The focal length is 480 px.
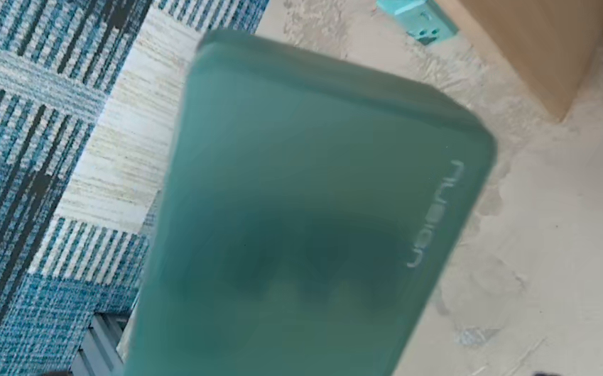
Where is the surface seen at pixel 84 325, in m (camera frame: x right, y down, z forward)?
(-0.280, 0.161, 0.634)

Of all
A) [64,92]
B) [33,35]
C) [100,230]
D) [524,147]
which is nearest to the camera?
[524,147]

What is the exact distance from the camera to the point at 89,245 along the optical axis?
0.596 metres

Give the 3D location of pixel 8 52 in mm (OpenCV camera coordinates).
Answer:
(-292, -127, 461)

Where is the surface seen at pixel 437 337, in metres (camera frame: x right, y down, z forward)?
(0.093, 0.093, 0.340)

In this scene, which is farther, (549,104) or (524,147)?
(524,147)

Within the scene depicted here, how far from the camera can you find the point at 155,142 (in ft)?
1.958

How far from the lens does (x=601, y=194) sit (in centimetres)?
29.4

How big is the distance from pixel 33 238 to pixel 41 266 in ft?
0.118

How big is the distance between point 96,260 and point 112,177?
0.106 meters

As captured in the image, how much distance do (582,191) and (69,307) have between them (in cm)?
57.3

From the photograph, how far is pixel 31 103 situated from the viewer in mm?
493

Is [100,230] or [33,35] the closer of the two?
[33,35]

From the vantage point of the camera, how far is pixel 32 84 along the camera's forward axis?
1.596 ft

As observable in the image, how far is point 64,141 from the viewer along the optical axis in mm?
529

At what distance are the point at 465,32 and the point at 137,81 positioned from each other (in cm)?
42.7

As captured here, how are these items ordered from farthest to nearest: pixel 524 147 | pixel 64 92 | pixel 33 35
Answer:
pixel 64 92 > pixel 33 35 > pixel 524 147

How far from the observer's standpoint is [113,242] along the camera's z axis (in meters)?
0.615

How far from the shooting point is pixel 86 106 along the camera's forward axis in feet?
1.731

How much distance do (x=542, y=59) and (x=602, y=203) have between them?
0.299 feet

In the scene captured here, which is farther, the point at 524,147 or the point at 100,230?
the point at 100,230

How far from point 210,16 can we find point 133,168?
0.201 meters

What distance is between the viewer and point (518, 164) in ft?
1.079
